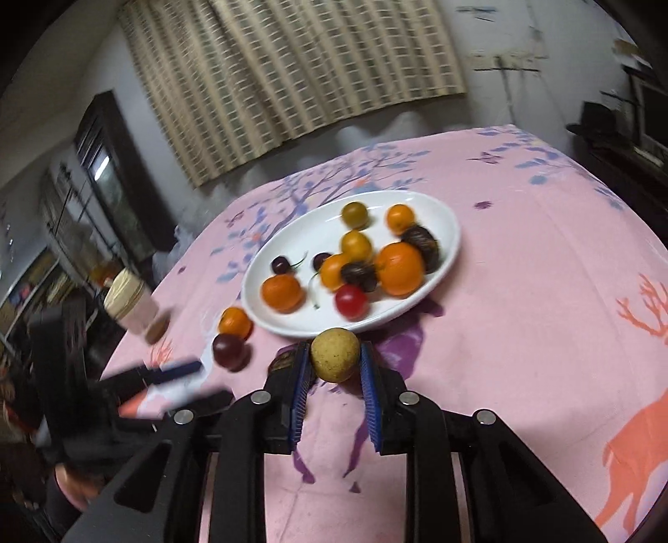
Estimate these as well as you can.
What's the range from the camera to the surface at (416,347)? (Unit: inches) 7.5 inches
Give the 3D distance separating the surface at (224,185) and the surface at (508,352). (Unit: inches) 57.9 inches
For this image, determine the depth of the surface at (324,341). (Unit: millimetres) 118 millimetres
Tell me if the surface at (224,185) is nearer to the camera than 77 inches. yes
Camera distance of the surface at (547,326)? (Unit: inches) 5.8 inches
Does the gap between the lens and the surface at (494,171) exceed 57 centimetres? no
